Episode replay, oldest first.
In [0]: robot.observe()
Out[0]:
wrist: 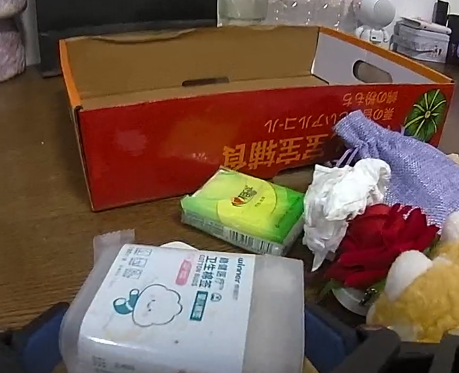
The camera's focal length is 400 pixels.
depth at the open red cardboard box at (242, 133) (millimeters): 262
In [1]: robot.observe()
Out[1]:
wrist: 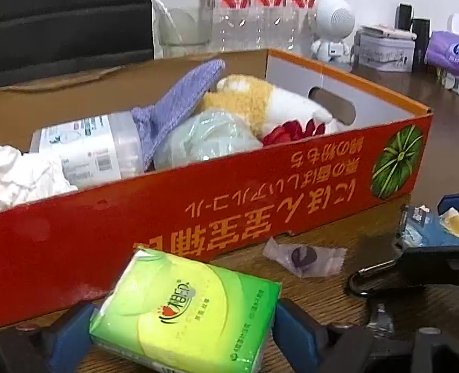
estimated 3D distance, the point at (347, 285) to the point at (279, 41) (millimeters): 532
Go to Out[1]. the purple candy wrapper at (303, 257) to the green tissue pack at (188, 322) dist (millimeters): 110
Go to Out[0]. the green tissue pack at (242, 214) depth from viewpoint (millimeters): 225
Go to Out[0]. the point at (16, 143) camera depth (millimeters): 334
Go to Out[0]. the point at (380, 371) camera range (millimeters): 78
